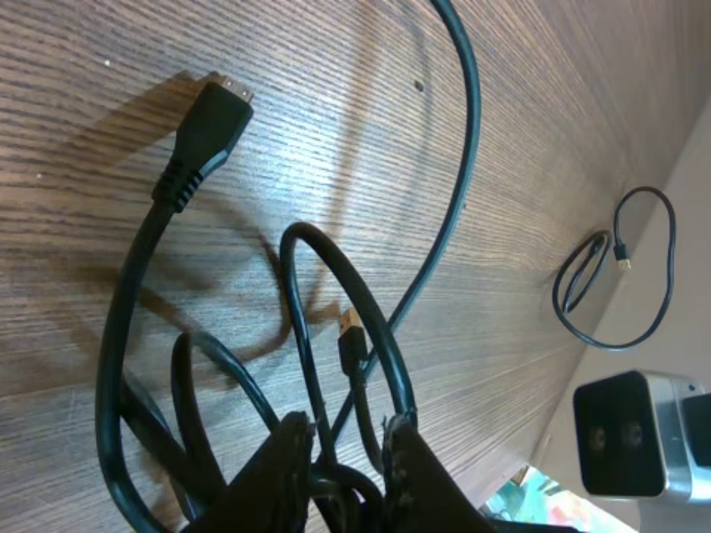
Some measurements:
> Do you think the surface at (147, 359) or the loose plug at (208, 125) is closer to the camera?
The loose plug at (208, 125)
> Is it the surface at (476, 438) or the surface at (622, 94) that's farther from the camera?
The surface at (476, 438)
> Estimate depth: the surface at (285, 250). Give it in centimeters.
18.6 centimetres
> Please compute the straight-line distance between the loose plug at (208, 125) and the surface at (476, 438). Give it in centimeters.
49.8 centimetres
